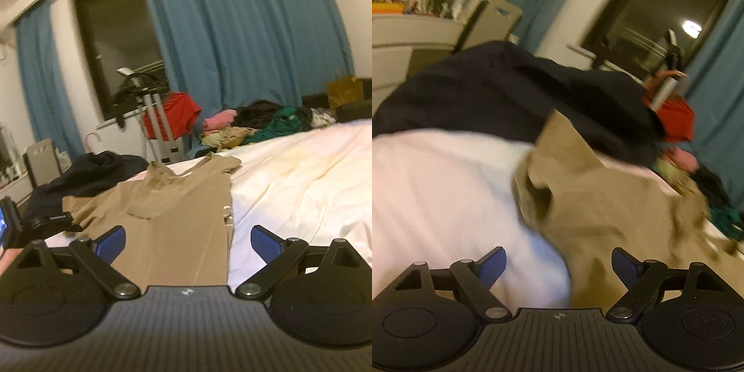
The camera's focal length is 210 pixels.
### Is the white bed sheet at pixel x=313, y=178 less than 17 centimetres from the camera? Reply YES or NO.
NO

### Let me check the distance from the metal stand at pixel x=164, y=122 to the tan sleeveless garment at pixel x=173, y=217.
~101.4 centimetres

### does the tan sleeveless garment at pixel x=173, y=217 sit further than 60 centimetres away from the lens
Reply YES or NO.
NO

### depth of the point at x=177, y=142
~145.5 centimetres

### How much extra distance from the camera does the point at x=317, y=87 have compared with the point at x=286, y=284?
~130.8 centimetres

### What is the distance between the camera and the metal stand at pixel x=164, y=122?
~129.5 centimetres

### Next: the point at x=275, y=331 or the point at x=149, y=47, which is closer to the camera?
the point at x=275, y=331

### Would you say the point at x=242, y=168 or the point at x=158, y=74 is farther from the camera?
the point at x=158, y=74

